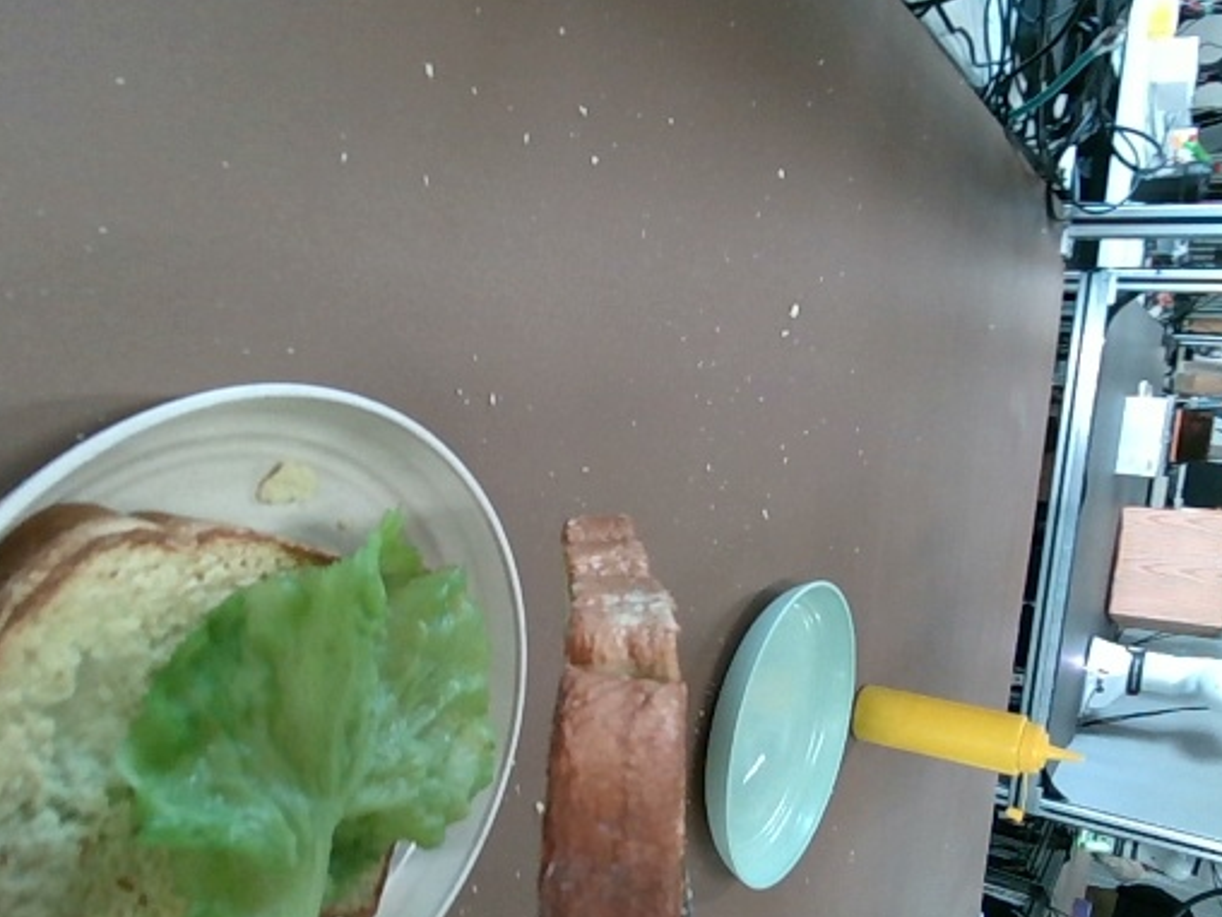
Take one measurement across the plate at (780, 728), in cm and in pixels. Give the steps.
True span ≈ 19.2 cm
Edges: (735, 872), (824, 584)
Apparent span = √((824 − 735)² + (872 − 584)²) = 301 px
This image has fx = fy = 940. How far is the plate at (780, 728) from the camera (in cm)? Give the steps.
Distance = focal length × true span / apparent span = 940 × 19.2 / 301 = 60.0 cm
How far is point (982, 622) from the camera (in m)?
1.235
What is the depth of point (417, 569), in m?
0.299
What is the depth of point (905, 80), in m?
0.678
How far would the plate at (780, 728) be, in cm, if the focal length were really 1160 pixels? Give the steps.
Distance = focal length × true span / apparent span = 1160 × 19.2 / 301 = 74.0 cm
